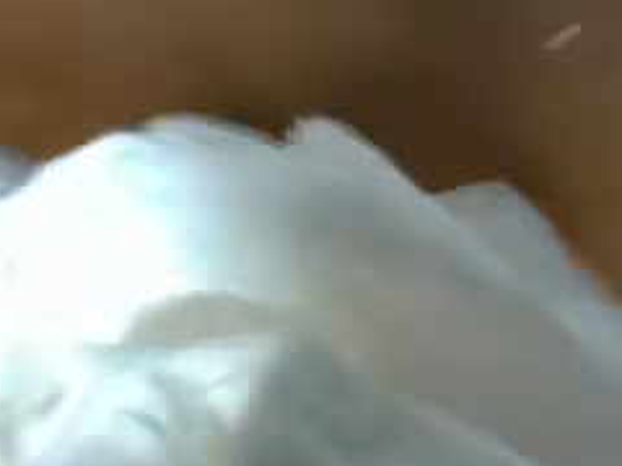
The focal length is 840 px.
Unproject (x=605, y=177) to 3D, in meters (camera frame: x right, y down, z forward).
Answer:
(0.096, -0.018, 0.286)

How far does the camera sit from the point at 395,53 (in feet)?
0.98

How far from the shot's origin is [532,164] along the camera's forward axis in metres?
0.29

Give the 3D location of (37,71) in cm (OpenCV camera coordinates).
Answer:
(-9.6, -5.7, 29.3)

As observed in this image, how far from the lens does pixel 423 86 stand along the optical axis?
29.4 cm

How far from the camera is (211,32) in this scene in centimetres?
29.8

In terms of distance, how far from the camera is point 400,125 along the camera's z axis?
0.29 m

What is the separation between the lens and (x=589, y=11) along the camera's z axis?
30.3cm

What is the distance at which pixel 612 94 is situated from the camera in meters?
0.29

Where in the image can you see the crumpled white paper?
[301,436]

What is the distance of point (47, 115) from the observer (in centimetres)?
28.8

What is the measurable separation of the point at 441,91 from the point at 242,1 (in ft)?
0.25

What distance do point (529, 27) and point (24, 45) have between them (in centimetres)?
17.7

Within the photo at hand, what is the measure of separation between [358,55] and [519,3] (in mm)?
60
